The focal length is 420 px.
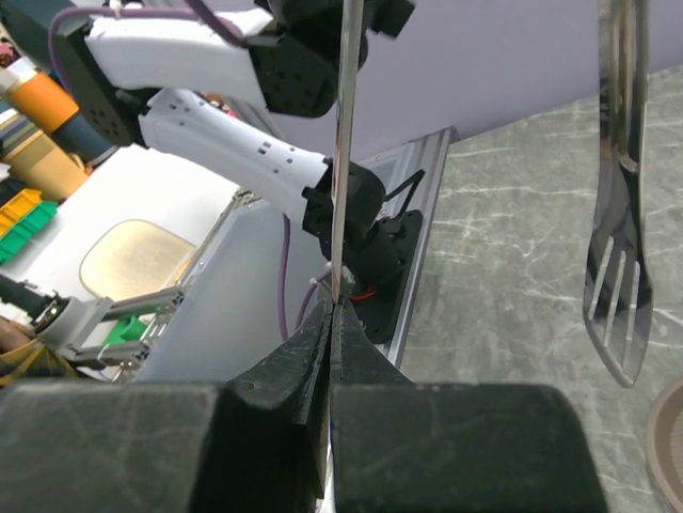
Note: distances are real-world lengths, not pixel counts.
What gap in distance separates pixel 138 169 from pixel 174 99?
6.243 ft

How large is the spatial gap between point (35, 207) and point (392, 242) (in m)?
2.002

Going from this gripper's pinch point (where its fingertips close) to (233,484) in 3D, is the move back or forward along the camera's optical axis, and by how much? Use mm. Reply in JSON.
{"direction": "back", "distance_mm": 111}

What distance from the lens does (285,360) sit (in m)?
0.088

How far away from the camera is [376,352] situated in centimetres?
9.4

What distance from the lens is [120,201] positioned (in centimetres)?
196.8

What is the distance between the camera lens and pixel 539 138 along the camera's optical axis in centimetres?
53.3

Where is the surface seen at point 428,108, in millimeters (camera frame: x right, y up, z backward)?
(125, 229, -660)

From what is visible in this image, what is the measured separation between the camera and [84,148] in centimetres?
222.5

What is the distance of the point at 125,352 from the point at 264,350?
0.337 meters

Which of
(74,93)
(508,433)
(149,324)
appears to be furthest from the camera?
(149,324)

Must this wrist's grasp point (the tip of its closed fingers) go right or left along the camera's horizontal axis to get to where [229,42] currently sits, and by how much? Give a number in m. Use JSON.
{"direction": "left", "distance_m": 0.084}

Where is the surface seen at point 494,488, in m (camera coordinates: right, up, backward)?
(0.010, -0.016, -0.029)

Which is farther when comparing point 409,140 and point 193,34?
point 409,140

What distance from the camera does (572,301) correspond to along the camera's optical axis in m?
0.358

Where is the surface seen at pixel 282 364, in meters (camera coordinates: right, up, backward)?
(-0.014, -0.023, -0.086)

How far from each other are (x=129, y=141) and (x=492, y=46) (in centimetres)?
47.1

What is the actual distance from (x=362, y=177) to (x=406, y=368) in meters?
0.195

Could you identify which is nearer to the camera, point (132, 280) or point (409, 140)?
point (409, 140)

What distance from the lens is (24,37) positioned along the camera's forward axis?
194.7cm

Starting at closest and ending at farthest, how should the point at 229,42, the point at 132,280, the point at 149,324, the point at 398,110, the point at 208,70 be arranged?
the point at 229,42 < the point at 208,70 < the point at 398,110 < the point at 149,324 < the point at 132,280

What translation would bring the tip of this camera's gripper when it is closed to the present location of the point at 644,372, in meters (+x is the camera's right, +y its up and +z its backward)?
(0.212, -0.065, -0.142)

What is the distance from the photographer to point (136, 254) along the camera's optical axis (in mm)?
1660

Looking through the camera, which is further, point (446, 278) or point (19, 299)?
point (19, 299)

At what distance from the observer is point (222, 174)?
0.442 metres

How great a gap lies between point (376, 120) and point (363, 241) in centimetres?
33.0

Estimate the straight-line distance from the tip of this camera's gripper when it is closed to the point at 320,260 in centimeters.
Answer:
47.9
